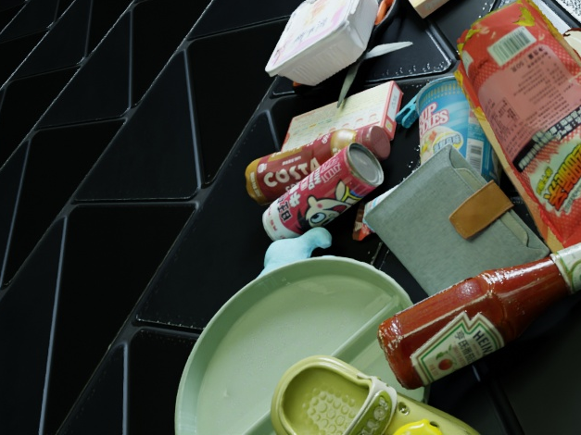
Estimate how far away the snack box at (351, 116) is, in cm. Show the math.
Endpoints: (291, 120), (399, 108)
Real size ≈ 13.0 cm
Size in pixels = √((399 - 291)² + (120 - 108)²) = 109 px
Focal length ≈ 850 px
Distance = focal length × real size / size in pixels = 850 × 13.0 / 109 = 101.4 cm
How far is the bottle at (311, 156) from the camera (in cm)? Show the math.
Endpoints: (246, 188), (387, 134)
Real size ≈ 17.0 cm
Size in pixels = √((387 - 246)² + (188 - 134)²) = 151 px
Distance = focal length × real size / size in pixels = 850 × 17.0 / 151 = 95.7 cm
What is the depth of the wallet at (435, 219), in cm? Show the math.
Endpoints: (443, 148), (536, 260)
Real size ≈ 12.3 cm
Size in pixels = √((536 - 443)² + (260 - 148)²) = 146 px
Distance = focal length × real size / size in pixels = 850 × 12.3 / 146 = 71.6 cm
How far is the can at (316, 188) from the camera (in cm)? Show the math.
Endpoints: (268, 236), (375, 156)
Real size ≈ 14.2 cm
Size in pixels = √((375 - 268)² + (236 - 156)²) = 134 px
Distance = focal length × real size / size in pixels = 850 × 14.2 / 134 = 90.1 cm
